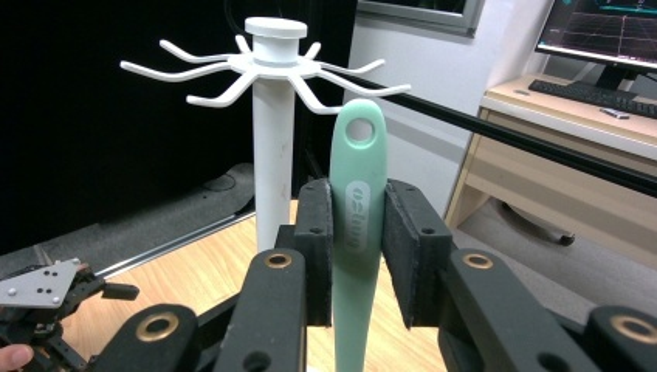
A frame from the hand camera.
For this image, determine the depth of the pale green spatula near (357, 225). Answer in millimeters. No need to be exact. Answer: Estimated at 105 millimeters.
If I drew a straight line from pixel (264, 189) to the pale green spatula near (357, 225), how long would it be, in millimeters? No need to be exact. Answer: About 80 millimeters, straight-line.
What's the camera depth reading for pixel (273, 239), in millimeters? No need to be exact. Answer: Looks like 186 millimeters.
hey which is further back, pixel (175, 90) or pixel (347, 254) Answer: I think pixel (175, 90).
